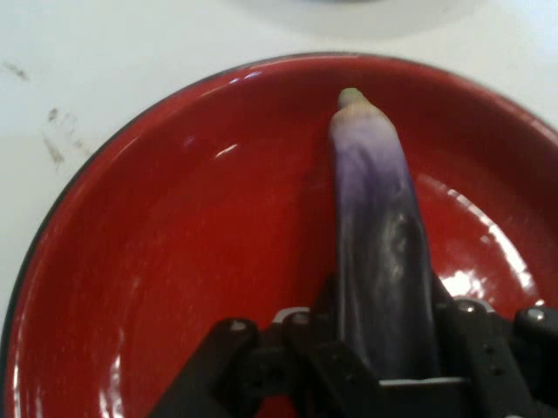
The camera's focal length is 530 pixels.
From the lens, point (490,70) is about 27 centimetres away.
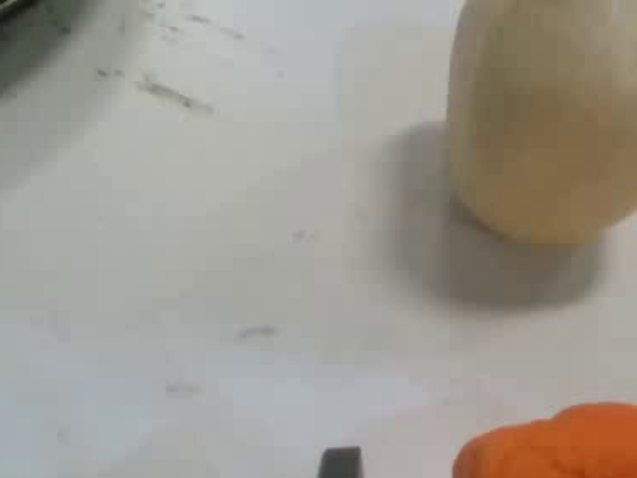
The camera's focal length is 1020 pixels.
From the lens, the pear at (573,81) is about 24 centimetres away.
